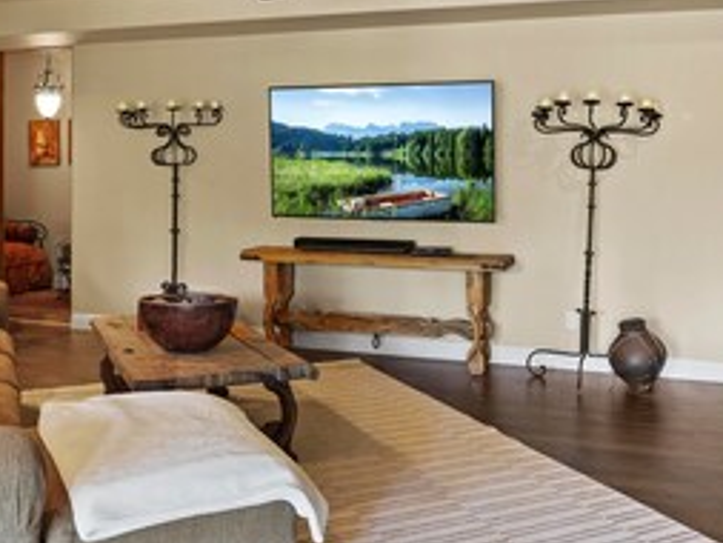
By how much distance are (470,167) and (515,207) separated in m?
0.41

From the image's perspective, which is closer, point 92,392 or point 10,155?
point 92,392

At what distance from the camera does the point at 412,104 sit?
617 cm

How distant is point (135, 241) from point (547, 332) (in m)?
3.27

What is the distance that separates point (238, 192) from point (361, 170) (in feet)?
3.35

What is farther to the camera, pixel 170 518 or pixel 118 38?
pixel 118 38

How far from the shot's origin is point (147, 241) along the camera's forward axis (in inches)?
279

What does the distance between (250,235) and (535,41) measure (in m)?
2.54

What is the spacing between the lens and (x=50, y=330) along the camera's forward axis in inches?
287

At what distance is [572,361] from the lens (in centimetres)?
611

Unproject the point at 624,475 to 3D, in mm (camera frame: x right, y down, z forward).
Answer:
(1142, 872, 4008)

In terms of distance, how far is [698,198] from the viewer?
5.72m

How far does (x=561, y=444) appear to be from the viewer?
176 inches

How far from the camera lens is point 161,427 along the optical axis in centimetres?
263

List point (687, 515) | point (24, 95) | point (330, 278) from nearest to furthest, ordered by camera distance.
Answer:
point (687, 515)
point (330, 278)
point (24, 95)

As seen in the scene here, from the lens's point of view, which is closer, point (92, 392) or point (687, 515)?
point (687, 515)

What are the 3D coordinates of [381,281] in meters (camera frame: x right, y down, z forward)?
(0.14, 0.05, 6.47)

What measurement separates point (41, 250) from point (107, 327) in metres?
5.66

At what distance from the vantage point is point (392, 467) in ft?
13.3

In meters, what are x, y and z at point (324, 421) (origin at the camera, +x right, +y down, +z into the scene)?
(-0.20, 0.76, 4.76)

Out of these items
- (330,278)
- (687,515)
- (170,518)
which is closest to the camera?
(170,518)

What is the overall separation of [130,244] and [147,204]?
36cm

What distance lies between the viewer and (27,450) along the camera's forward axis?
2.17 meters
